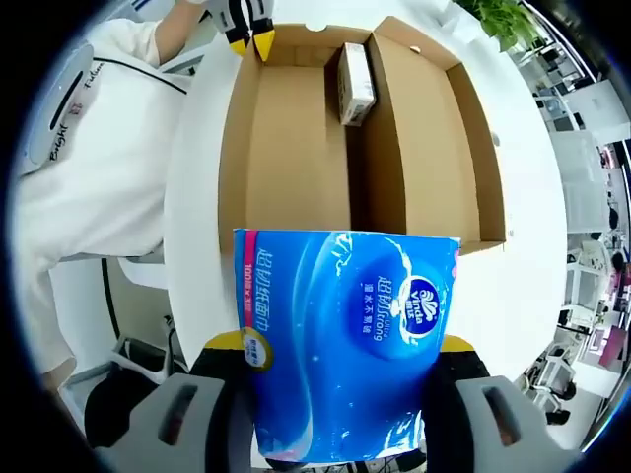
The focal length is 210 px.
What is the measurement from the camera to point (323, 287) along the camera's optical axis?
0.07m

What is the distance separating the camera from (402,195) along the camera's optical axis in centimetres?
17.2

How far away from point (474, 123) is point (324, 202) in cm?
25.1

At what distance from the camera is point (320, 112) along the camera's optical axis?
249 millimetres

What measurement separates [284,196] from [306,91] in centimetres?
16.7

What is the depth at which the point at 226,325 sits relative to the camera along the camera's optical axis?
0.23m

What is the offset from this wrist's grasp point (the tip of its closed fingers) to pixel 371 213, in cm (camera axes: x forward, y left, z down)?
(11.1, -3.4, -8.7)

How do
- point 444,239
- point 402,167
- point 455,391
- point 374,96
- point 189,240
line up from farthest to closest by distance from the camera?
point 189,240
point 374,96
point 402,167
point 444,239
point 455,391

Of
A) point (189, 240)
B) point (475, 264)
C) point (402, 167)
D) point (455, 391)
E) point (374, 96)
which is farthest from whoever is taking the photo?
point (475, 264)

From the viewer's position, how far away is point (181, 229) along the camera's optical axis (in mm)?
217

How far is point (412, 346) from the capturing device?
0.216 feet

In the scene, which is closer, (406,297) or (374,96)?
(406,297)

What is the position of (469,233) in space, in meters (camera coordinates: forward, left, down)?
(0.219, -0.171, -0.009)

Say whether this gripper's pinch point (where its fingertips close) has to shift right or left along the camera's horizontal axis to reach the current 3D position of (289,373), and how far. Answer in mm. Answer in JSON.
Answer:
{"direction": "left", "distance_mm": 27}

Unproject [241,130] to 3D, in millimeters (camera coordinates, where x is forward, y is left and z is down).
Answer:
(189, 100, -120)

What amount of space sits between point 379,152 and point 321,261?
0.18 m

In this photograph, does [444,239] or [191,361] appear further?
[191,361]

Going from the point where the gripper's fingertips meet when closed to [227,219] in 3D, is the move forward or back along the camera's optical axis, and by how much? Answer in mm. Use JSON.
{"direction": "forward", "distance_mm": 34}

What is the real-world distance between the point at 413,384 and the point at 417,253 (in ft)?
0.18

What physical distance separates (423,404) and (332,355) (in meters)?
0.05

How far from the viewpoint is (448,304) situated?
0.07 meters

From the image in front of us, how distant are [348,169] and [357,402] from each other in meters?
0.24

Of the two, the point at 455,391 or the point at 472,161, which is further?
the point at 472,161

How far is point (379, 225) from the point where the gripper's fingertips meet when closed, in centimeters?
12.3

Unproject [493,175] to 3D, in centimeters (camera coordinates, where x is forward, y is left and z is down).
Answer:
(20.5, -21.3, -8.5)

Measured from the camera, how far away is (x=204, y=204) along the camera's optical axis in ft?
0.73

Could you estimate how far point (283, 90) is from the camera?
238 mm
